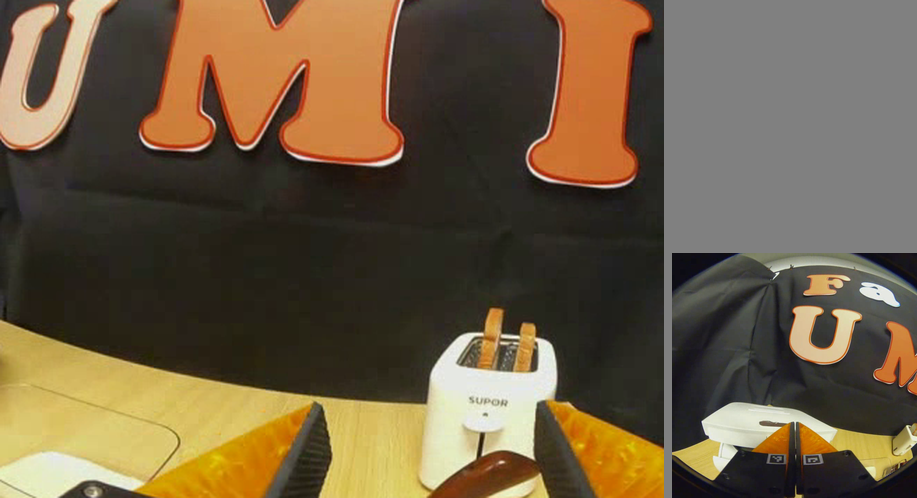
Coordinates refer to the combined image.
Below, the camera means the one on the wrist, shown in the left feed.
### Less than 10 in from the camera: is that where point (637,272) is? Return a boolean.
false

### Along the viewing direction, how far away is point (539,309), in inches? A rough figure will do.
Around 23 in.

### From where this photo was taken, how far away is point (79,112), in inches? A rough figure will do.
Roughly 24 in.

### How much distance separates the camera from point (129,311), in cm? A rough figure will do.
The depth is 68 cm.

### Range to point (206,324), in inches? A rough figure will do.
Maybe 26 in.

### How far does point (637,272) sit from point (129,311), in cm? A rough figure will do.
About 79 cm.

